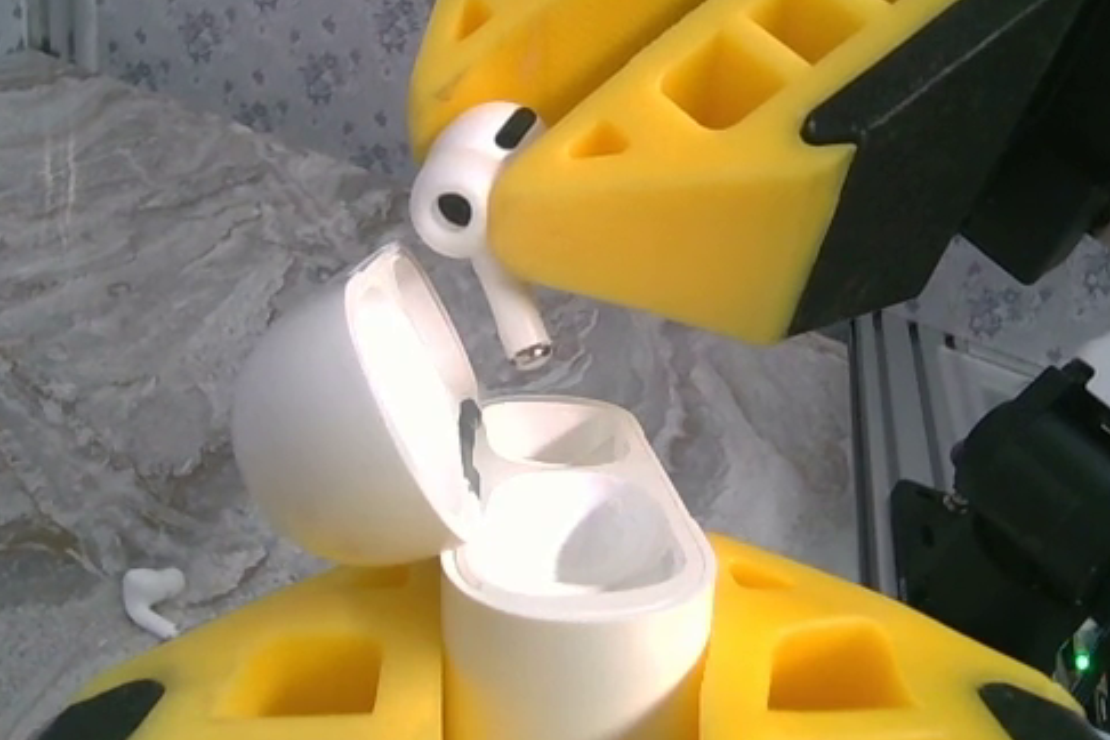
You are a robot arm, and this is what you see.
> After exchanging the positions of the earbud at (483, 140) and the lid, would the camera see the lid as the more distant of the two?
Yes.
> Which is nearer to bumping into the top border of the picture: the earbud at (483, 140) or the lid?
The earbud.
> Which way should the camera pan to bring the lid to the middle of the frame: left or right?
Left.
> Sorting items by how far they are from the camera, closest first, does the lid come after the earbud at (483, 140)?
No.
